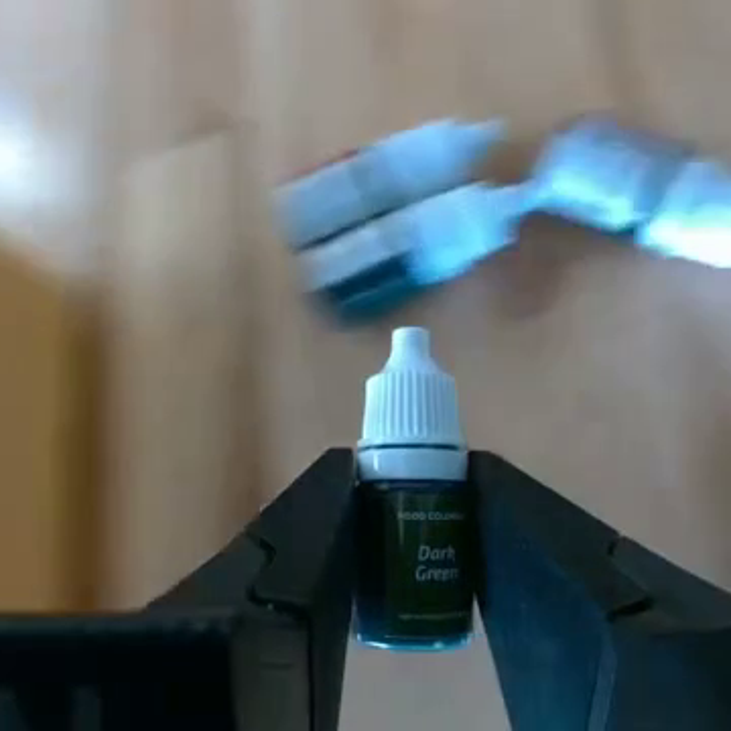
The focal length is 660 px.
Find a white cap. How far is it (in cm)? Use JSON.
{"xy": [409, 419], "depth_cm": 9.7}
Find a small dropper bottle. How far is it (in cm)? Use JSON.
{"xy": [413, 606], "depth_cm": 8.9}
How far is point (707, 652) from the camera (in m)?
0.046
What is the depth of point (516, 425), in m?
0.134
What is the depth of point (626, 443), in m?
0.125
